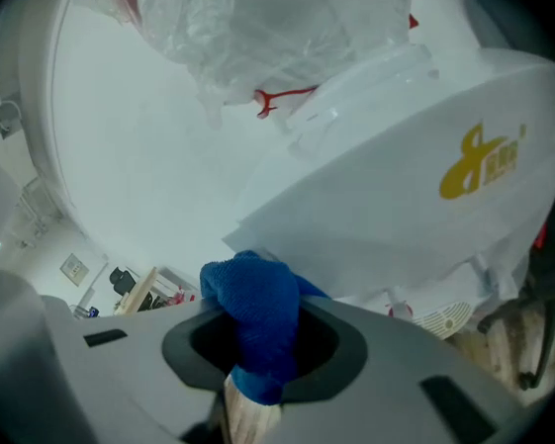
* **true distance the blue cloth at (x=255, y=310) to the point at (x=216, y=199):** 42.4 centimeters
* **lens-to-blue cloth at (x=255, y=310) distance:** 7.0 centimeters
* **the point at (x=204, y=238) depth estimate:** 59.9 centimeters
